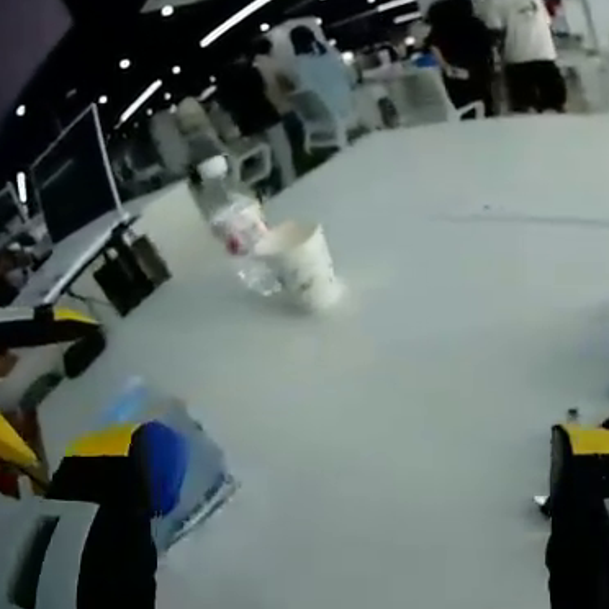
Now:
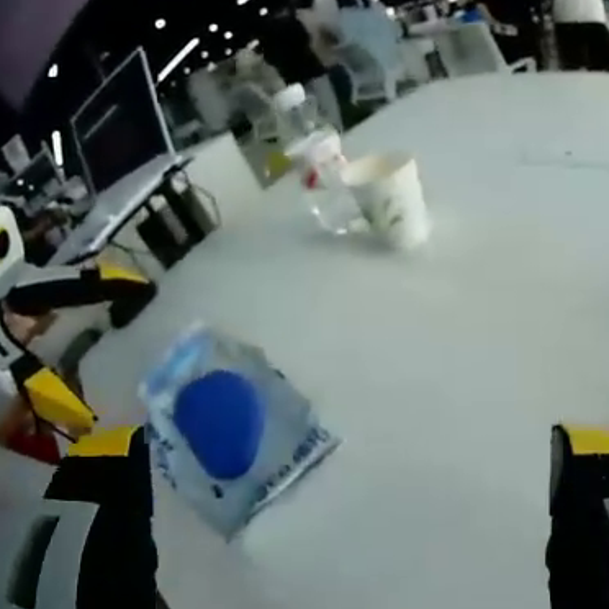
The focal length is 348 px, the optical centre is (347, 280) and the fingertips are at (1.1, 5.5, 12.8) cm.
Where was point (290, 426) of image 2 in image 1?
[205, 470]
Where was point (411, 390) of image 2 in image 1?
[306, 442]
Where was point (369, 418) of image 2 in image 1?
[269, 466]
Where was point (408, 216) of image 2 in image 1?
[318, 282]
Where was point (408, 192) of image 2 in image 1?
[317, 260]
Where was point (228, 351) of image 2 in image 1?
[161, 404]
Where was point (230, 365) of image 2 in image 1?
[161, 417]
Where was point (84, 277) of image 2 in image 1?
[38, 317]
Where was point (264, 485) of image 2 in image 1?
[182, 519]
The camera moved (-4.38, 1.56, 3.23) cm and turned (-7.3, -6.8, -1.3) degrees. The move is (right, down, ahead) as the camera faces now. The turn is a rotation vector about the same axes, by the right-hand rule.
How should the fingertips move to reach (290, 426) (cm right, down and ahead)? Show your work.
Same point in image 1: (205, 470)
Lens distortion: too large to triangulate
Depth: about 20.3 cm
Right of the camera: about -3.6 cm
Down from the camera: about 9.2 cm
From the fingertips = (right, down, depth) - fingertips = (-3.6, 9.2, 20.3) - (1.1, 5.5, 12.8) = (-4.7, 3.7, 7.5) cm
Between the fingers? no
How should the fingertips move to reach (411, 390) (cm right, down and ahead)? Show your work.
Same point in image 1: (306, 442)
Lens distortion: too large to triangulate
Depth: about 20.9 cm
Right of the camera: about 4.0 cm
Down from the camera: about 7.0 cm
From the fingertips = (right, down, depth) - fingertips = (4.0, 7.0, 20.9) - (1.1, 5.5, 12.8) = (2.9, 1.5, 8.1) cm
Between the fingers? no
